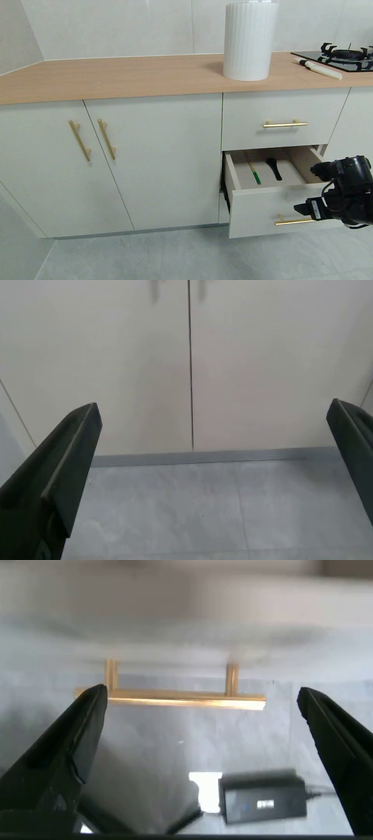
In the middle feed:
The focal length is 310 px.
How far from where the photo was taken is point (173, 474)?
0.963 meters

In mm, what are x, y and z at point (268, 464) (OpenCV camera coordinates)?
(258, 140, 974)

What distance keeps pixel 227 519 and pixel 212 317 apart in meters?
0.539

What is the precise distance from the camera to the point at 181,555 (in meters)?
0.791

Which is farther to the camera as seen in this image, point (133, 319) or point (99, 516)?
point (99, 516)

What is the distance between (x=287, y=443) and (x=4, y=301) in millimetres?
733

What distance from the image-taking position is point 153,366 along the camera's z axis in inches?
26.32

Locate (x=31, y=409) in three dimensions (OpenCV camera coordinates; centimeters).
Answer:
(-35.9, -2.4, 73.1)

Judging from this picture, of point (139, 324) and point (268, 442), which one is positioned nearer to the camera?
point (139, 324)

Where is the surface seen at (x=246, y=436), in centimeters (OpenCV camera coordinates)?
(16.1, 4.5, 83.9)

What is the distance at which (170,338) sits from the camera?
623 millimetres

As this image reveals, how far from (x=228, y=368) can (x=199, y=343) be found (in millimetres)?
90

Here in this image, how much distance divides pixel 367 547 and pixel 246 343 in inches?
24.43

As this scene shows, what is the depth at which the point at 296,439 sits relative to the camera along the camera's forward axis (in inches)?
33.60

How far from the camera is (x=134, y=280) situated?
0.542 meters

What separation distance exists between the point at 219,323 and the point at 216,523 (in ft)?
1.739

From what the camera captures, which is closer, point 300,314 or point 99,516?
point 300,314

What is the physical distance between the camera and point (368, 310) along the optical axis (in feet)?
1.951

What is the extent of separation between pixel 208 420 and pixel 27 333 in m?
0.441

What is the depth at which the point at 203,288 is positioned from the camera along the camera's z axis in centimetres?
55.6

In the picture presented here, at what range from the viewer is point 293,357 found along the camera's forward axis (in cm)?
66.5
